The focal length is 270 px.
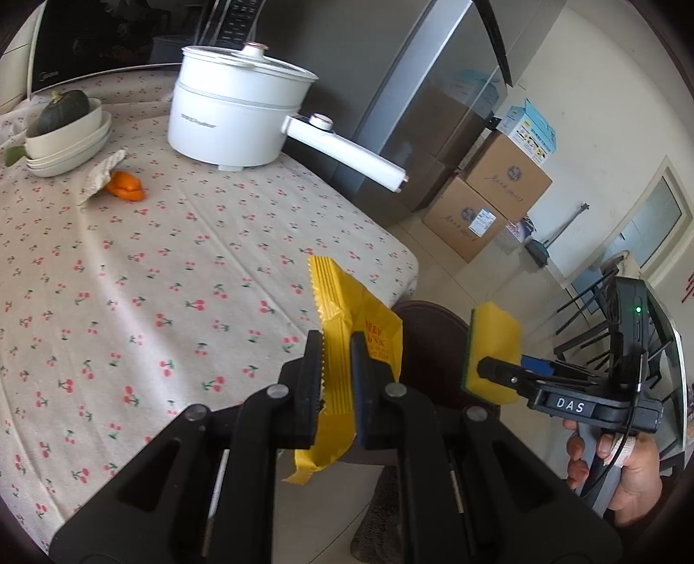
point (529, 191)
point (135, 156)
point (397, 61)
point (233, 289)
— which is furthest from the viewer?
point (529, 191)

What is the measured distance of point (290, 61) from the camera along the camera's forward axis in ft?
1.731

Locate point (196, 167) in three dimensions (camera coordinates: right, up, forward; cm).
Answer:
(-21.5, 16.3, 35.1)

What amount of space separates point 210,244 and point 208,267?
35 millimetres

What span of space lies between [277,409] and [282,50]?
80.0cm

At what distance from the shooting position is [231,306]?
23.2 cm

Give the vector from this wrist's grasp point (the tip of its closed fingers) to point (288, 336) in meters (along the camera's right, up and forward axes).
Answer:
(-0.043, -0.022, 0.105)

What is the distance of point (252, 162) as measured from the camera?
0.387m

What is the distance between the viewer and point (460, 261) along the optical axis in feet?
3.934

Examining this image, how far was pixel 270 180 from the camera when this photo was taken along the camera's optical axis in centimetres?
40.8

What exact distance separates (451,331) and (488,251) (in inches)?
52.14

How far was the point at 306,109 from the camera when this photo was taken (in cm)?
56.5

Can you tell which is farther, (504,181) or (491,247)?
(491,247)

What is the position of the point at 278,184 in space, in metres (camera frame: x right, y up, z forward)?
(-0.092, 0.144, 0.409)

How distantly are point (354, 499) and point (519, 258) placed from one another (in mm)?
2087

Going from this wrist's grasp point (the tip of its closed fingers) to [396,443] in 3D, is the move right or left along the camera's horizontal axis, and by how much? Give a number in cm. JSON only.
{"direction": "right", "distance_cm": 1.7}

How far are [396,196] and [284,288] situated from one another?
25.58 inches

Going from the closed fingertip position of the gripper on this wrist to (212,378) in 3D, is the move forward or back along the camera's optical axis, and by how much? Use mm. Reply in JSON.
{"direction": "forward", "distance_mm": 50}

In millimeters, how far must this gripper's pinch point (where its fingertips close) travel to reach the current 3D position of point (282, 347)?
110

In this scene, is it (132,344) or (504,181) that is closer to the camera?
(132,344)

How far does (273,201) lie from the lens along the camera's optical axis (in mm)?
371

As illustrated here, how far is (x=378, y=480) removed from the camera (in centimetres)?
44.8

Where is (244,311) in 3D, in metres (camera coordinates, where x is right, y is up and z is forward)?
(-0.084, -0.035, 0.234)

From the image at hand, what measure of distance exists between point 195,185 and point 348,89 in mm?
388

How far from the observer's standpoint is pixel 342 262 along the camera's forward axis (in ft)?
1.120

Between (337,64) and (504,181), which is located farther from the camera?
(504,181)

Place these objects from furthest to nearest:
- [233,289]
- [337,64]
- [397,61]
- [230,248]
[337,64] > [397,61] > [230,248] > [233,289]
